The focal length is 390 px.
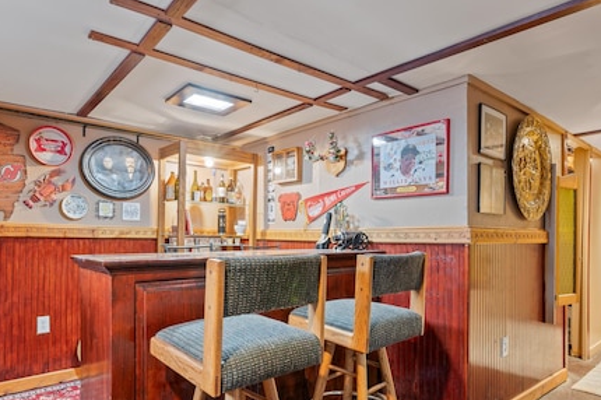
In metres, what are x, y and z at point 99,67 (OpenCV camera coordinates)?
(-1.09, -0.71, 2.08)

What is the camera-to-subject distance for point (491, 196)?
8.29ft

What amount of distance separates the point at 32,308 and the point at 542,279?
3.81m

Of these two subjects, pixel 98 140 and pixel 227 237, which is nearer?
pixel 98 140

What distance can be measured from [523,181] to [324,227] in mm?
1365

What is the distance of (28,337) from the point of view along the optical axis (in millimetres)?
2604

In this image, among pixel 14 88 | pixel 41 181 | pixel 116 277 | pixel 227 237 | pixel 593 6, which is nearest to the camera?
pixel 116 277

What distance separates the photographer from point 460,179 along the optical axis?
2.38m

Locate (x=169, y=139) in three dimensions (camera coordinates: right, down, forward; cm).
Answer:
(-118, -54, 346)

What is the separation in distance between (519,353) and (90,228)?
3.27 metres

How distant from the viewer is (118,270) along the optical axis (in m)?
1.36

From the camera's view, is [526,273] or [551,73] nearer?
[551,73]

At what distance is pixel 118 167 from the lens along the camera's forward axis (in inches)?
124

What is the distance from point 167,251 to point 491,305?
7.92ft

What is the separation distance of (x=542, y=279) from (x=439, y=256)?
1.23m

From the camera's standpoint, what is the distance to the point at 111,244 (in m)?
3.08

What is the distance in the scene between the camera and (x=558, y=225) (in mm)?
3310

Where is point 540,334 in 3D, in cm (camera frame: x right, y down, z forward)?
(175, 101, 303)

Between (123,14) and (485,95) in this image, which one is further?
(485,95)

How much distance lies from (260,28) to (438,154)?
1.30 m

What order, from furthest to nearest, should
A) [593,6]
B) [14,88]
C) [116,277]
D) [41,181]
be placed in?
[41,181] > [14,88] > [593,6] > [116,277]

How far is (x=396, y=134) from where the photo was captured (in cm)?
267

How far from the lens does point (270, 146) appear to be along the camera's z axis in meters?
3.64
